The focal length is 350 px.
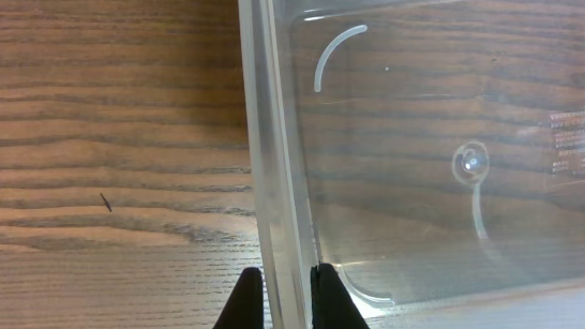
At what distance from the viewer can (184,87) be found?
167 mm

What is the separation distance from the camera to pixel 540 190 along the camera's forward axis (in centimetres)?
18.3

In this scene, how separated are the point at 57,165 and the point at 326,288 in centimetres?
15.7

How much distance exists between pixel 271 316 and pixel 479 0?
7.71 inches

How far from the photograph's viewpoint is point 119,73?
0.166 m

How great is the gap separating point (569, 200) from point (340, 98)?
5.51 inches

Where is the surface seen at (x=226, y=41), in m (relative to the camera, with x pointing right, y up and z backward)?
(-0.031, 0.058, -0.164)

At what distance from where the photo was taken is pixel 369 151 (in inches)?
6.91

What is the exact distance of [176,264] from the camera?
18.3cm

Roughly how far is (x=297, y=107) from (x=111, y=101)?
0.088 m

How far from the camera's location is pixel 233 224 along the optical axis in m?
0.180

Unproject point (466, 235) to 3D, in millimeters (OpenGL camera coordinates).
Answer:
(94, -38, -185)

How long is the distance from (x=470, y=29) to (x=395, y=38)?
38 millimetres

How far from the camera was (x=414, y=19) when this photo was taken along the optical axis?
16.5 centimetres

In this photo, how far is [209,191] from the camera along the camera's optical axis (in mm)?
177

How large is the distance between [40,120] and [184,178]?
0.238 feet

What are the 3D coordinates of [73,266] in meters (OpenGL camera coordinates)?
(-0.112, -0.052, -0.182)

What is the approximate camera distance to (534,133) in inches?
6.96
